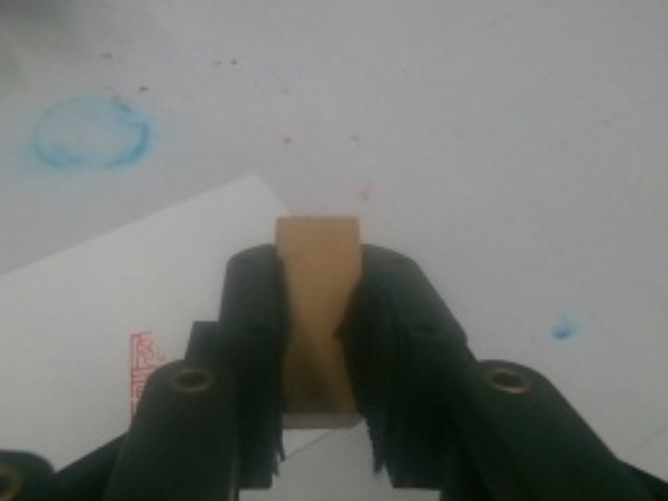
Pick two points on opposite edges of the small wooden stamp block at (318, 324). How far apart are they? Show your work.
Real size ≈ 3.9 cm
Endpoints: (318, 217), (318, 427)
Apparent size = 427 - 217 = 210 px
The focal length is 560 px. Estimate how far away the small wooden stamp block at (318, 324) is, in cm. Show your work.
Depth = focal length · real size / apparent size = 560 · 3.9 / 210 = 10.4 cm
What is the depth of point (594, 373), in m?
0.20
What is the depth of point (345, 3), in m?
0.31
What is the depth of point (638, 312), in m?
0.22
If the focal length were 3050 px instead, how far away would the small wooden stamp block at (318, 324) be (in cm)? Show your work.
Depth = focal length · real size / apparent size = 3050 · 3.9 / 210 = 56.6 cm
